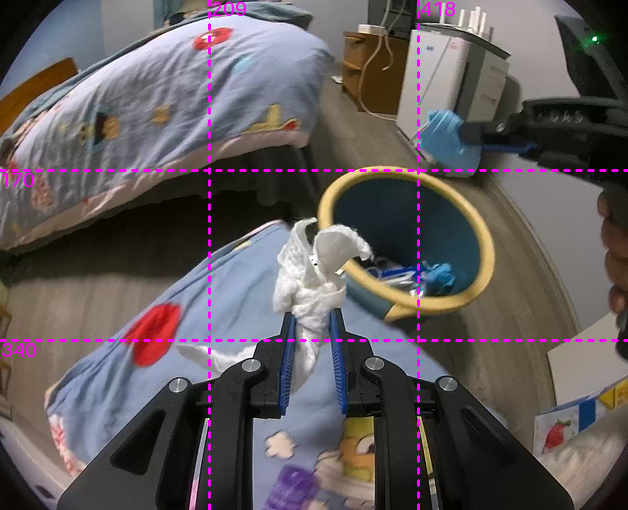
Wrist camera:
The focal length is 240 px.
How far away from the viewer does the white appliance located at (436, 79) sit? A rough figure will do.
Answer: Approx. 24 inches.
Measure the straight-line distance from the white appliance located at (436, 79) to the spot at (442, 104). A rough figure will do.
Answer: Approx. 4 inches.
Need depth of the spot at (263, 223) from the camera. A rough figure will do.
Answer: Approx. 26 inches.
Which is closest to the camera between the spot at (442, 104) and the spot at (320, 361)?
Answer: The spot at (320, 361).
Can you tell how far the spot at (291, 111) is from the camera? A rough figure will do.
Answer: Approx. 11 inches.
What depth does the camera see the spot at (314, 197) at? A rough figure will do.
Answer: Approx. 22 inches.
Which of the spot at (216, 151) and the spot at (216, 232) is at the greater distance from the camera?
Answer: The spot at (216, 232).
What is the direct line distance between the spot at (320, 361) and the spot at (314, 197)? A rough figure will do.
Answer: Approx. 16 inches.
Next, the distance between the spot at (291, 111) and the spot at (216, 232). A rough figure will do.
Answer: Approx. 18 inches.
